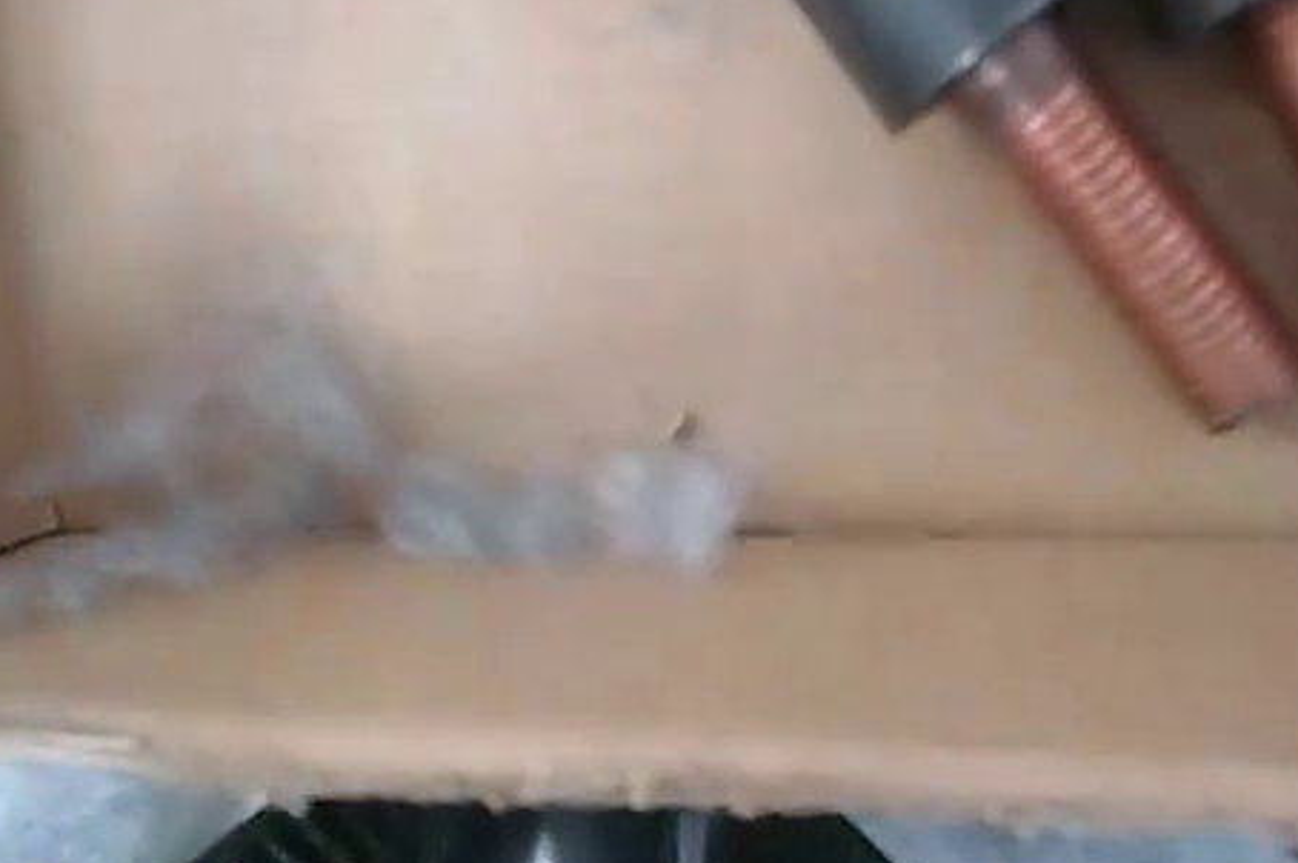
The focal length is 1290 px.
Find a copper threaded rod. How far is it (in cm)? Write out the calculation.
Pixel: (1196, 307)
Endpoints: (996, 53), (1271, 404)
Apparent span = √((1271 − 996)² + (404 − 53)²) = 446 px
Actual span ≈ 3.6 cm
Depth = focal length × actual span ÷ apparent span = 1290 × 3.6 ÷ 446 = 10.4 cm
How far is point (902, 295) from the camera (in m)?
0.12
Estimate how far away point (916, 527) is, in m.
0.12
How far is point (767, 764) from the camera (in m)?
0.09
